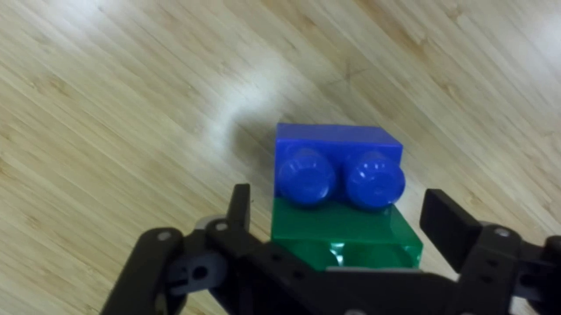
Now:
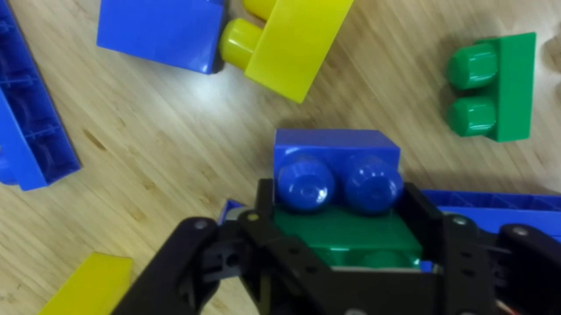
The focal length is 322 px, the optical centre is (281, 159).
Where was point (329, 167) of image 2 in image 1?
moved
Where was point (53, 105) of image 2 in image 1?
out of view
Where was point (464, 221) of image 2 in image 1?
on the gripper
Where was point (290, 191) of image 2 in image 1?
moved
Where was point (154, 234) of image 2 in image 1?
out of view
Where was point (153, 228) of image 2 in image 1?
out of view
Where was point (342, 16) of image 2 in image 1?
out of view
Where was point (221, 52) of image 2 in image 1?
out of view
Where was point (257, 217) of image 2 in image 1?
on the gripper
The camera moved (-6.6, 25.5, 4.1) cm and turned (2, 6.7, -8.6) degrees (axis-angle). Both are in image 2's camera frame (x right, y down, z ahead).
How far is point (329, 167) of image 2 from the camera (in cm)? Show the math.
In image 1: it moved, so can't triangulate
Estimated depth ≈ 14.7 cm
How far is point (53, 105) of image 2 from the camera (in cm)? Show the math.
In image 1: out of view, so can't triangulate
Estimated depth ≈ 21.2 cm
